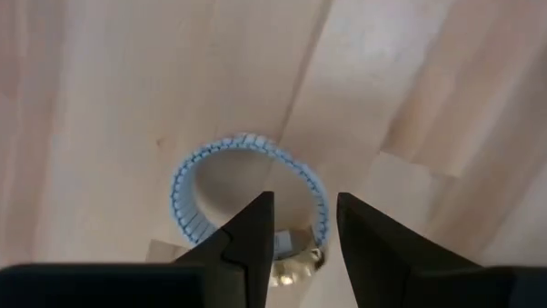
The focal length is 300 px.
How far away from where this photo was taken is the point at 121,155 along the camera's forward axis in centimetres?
12.8

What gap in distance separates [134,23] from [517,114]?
16.2cm

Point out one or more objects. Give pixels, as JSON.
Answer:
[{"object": "clear ring", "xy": [246, 193]}]

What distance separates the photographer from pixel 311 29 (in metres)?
0.112

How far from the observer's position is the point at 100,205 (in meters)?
0.137

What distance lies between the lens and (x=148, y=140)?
0.414 ft

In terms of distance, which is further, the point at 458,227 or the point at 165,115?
the point at 458,227

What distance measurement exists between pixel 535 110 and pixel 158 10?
0.527 ft

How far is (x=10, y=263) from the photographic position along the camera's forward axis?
147mm

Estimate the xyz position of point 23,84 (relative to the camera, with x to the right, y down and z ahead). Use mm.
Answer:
(-99, -27, 117)

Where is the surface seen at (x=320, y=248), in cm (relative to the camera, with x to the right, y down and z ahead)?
(2.1, 4.3, 13.2)

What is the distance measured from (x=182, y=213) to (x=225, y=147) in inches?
1.33

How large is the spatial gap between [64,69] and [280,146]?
0.091 metres

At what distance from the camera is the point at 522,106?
124mm

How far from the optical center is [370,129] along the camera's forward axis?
12.7cm

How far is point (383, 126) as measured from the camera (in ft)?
0.414

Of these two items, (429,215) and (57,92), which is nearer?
(57,92)
